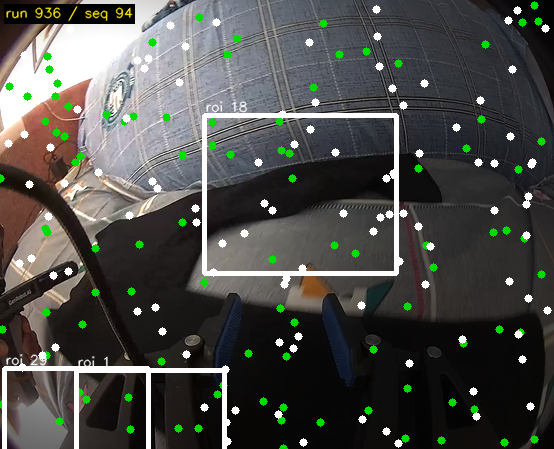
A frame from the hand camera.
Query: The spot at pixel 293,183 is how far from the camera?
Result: About 24.3 centimeters from the camera.
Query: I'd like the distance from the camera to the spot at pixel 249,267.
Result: I'd estimate 18.8 centimeters.
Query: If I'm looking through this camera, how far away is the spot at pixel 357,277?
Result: The spot at pixel 357,277 sits about 15.4 centimeters away.
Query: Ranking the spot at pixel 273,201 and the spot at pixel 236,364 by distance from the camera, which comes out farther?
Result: The spot at pixel 273,201 is further away.
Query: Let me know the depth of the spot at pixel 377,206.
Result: 20.7 centimeters.
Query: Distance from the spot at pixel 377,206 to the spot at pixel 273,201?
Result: Straight line: 11.4 centimeters.
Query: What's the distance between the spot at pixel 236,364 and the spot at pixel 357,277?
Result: Looks like 10.9 centimeters.
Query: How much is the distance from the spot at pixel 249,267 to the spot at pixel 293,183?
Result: My estimate is 11.6 centimeters.
